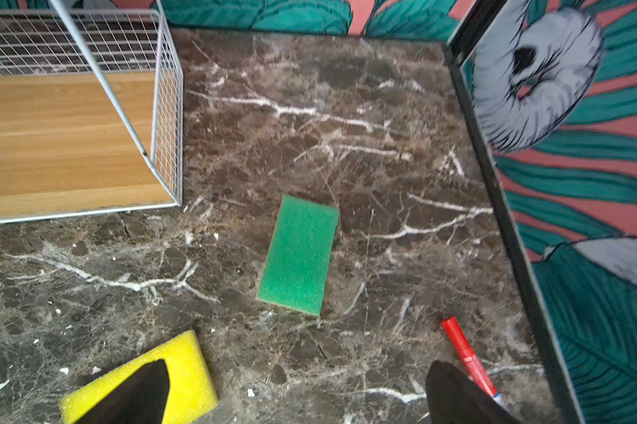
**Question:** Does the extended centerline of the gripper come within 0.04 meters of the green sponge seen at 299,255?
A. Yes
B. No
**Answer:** B

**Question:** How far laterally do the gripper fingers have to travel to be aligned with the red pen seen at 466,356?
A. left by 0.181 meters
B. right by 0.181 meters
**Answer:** B

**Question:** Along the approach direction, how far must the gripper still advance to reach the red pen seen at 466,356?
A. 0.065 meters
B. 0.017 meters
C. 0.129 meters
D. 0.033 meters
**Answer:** C

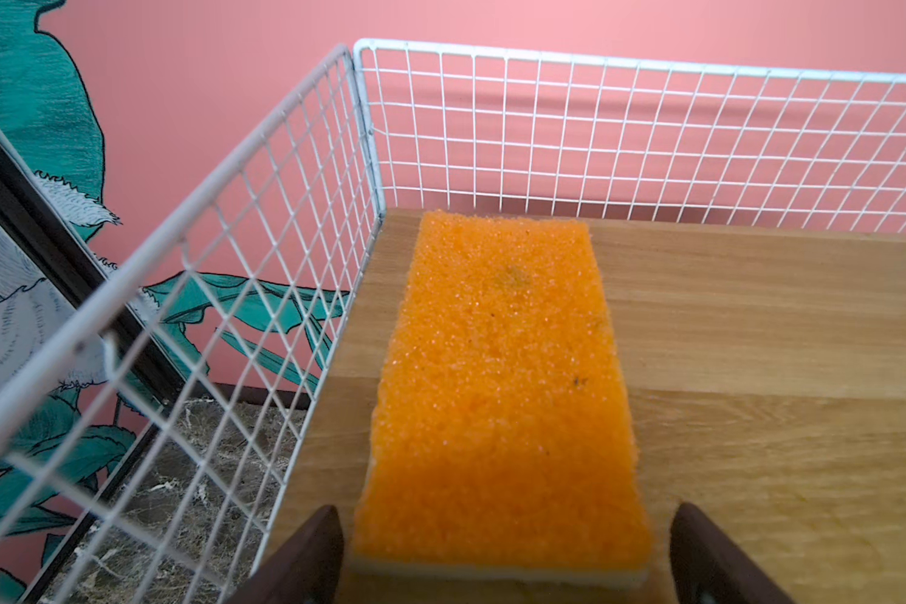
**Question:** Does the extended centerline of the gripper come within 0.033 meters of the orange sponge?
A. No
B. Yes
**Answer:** B

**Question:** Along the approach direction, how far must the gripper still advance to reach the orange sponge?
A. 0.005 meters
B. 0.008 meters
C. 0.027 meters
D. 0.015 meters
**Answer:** C

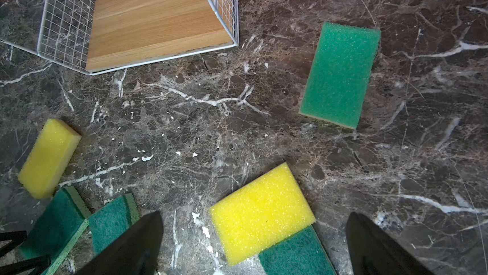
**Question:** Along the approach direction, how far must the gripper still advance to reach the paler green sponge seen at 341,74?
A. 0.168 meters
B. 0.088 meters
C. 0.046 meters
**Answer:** A

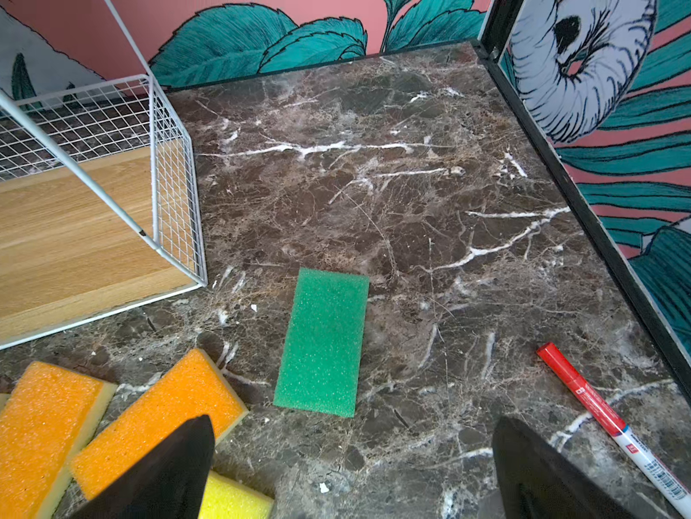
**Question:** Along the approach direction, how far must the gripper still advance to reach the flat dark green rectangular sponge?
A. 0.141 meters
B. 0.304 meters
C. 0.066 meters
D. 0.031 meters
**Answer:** A

